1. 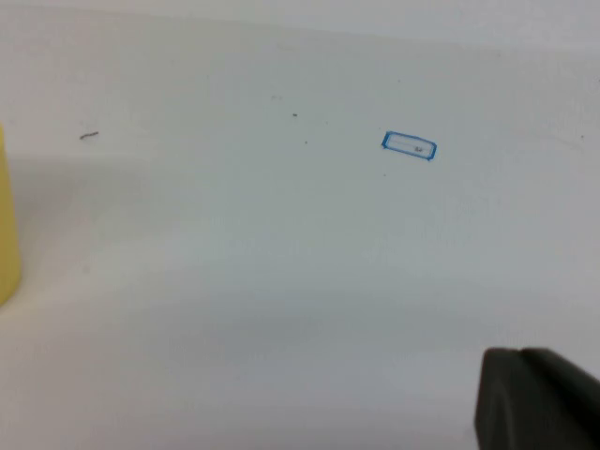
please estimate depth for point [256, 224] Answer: 34.3 cm
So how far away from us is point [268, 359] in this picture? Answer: 27.7 cm
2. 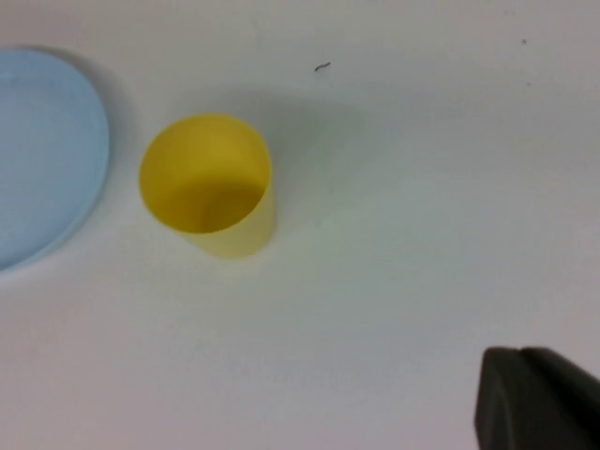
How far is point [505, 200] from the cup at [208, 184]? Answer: 20.4 cm
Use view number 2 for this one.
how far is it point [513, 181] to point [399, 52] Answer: 13.3 cm
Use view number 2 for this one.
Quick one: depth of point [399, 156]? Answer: 41.1 cm
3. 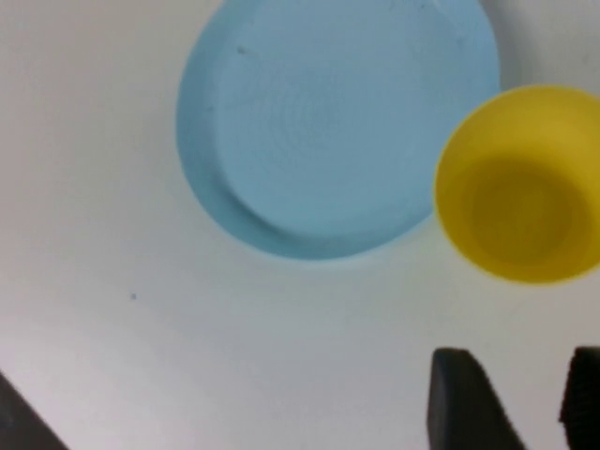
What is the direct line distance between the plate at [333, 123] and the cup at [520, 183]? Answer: 10.6 cm
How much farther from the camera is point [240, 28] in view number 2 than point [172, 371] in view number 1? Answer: 17.6 cm
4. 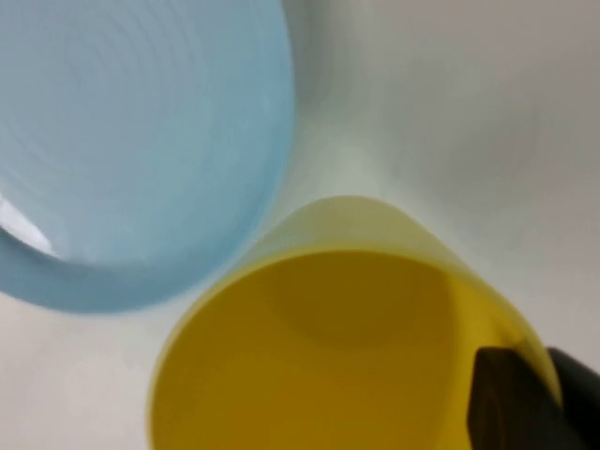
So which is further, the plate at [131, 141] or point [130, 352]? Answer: point [130, 352]
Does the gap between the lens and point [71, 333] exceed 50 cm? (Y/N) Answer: N
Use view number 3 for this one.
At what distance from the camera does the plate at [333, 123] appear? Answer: 32.5 cm
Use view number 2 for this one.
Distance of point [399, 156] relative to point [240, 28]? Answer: 16.0 cm
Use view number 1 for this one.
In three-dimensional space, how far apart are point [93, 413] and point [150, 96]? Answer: 25.6 cm
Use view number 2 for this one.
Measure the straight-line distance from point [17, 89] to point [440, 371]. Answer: 36.8 cm
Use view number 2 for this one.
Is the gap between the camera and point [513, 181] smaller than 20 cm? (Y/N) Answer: N
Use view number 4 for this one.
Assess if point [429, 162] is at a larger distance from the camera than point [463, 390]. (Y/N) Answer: Y
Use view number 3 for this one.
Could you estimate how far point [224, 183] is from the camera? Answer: 34.0 cm
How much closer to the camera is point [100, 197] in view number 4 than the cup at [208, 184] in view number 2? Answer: 13.0 cm
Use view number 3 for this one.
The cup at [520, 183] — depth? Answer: 28.3 cm
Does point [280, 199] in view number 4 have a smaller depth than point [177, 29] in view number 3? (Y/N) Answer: Y
